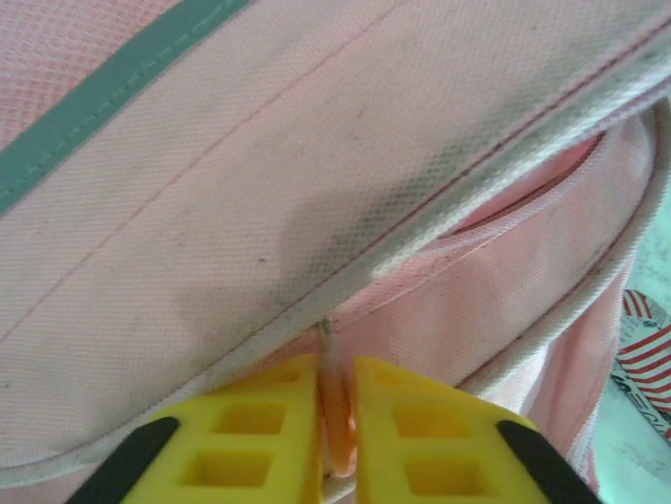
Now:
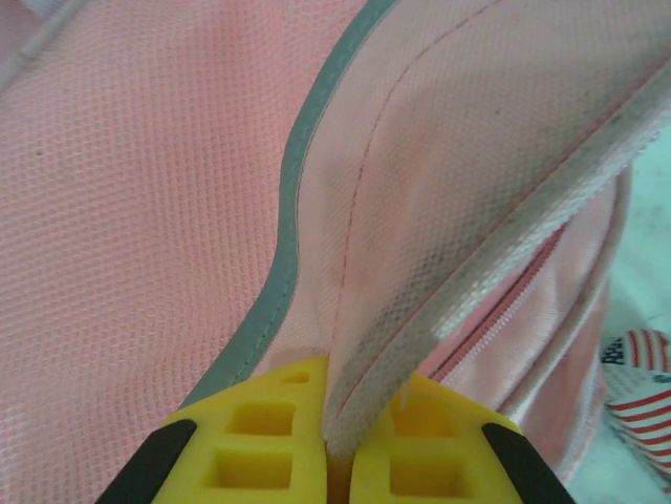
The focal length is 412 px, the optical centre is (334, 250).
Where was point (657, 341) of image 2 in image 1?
[638, 297]
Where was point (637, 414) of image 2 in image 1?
[638, 355]
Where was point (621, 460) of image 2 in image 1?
[627, 409]
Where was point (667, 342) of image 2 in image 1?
[646, 298]
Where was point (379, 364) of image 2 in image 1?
moved
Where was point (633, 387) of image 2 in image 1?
[631, 332]
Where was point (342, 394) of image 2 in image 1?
moved
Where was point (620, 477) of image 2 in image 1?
[630, 424]
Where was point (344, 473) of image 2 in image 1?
on the gripper
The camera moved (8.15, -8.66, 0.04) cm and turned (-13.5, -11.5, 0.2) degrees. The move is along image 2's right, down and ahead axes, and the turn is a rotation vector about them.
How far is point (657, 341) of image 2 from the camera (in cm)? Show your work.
Same point in image 1: (638, 297)
Lens distortion: small
Corrected for the turn = (638, 297) rotated by (13.5, 11.5, -0.2) degrees = (791, 197)
Parallax in y = 197 - 341 = -144 px
Pixels from centre = 197 - 250 = -53 px
Depth = (focal length · move down - pixels from centre · move ahead) / parallax = (412 · (-8.66) - (-53) · 0.04) / (-144) = (-3567.92 - (-2.12)) / (-144) = -3565.8 / (-144) = 24.8 cm
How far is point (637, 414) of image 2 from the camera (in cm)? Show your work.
Same point in image 1: (638, 355)
Lens distortion: small
Corrected for the turn = (638, 355) rotated by (13.5, 11.5, -0.2) degrees = (775, 264)
Parallax in y = 264 - 414 = -150 px
Pixels from centre = 264 - 250 = 14 px
Depth = (focal length · move down - pixels from centre · move ahead) / parallax = (412 · (-8.66) - 14 · 0.04) / (-150) = (-3567.92 - 0.56) / (-150) = -3568.48 / (-150) = 23.8 cm
